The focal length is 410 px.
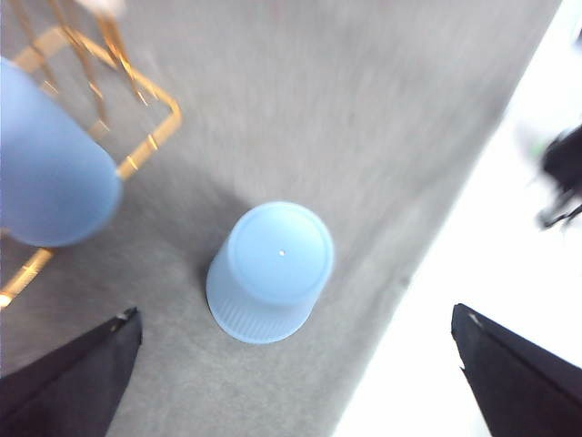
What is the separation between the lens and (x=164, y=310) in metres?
0.32

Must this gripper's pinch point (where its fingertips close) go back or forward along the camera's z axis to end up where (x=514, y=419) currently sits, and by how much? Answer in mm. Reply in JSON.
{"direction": "back", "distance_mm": 31}

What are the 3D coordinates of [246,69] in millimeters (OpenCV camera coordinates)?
(-49, -145, 401)

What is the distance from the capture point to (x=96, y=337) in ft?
0.34

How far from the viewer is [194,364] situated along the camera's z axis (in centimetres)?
31.2

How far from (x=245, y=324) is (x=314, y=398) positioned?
0.331 ft

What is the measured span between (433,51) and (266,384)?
37.5cm

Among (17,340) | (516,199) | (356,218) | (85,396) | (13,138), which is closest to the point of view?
(85,396)

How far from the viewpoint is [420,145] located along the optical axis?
0.41 metres

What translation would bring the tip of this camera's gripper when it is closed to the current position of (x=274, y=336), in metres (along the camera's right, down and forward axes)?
(-0.018, 0.054, 0.172)

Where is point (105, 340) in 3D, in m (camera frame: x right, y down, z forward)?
(-0.047, 0.030, 0.102)

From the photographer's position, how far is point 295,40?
42.1cm

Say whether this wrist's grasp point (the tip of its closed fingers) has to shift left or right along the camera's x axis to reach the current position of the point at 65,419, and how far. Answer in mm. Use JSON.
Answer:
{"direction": "left", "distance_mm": 51}

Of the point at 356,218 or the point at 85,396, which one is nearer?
the point at 85,396

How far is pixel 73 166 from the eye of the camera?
9.32 inches

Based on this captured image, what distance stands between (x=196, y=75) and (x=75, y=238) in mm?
193

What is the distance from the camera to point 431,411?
33.4 cm

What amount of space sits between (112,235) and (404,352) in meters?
0.26

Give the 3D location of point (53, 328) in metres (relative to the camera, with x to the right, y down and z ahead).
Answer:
(-0.179, 0.080, 0.304)

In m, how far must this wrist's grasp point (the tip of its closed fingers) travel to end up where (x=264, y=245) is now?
0.09

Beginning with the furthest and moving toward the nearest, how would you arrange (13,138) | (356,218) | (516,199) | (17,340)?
(516,199), (356,218), (17,340), (13,138)

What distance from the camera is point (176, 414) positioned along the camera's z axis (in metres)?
0.30

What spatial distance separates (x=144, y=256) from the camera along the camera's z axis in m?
0.33

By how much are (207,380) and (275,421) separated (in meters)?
0.06

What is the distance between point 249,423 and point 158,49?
0.34m

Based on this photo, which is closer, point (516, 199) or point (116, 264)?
point (116, 264)

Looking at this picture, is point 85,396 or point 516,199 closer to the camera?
point 85,396
